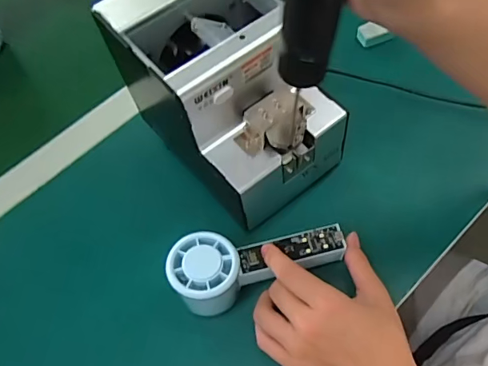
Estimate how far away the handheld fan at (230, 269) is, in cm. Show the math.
Edge pixels: (179, 297), (339, 225)
True size: about 15.5 cm
Size in pixels = sqrt((339 - 179)^2 + (297 - 225)^2) = 175 px
Focal length: about 450 px
Distance = focal length * true size / size in pixels = 450 * 15.5 / 175 = 39.9 cm
